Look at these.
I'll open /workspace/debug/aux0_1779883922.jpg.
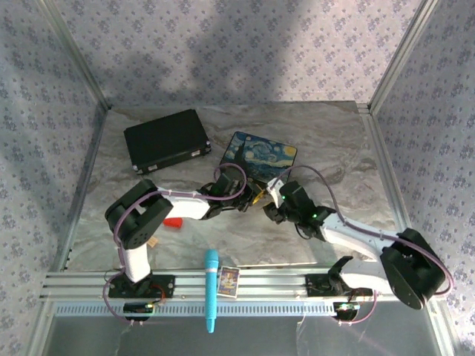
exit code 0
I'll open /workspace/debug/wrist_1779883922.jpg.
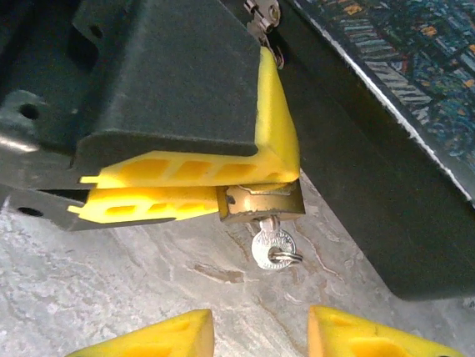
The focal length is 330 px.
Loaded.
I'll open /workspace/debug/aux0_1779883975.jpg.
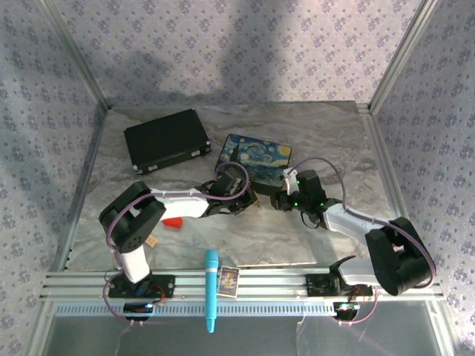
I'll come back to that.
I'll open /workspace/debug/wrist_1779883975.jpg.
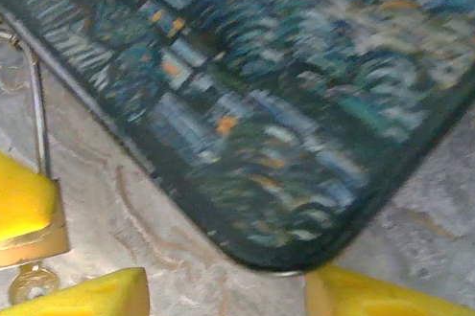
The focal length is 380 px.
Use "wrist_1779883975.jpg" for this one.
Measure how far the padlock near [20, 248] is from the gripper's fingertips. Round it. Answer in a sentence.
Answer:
From the end effector fingertips to the padlock near [20, 248] it is 3 inches.
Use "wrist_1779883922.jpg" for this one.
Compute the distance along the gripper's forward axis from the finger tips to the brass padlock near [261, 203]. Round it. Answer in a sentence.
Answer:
Counting only the direction the gripper points, the brass padlock near [261, 203] is ahead of the jaw tips by 1 inch.
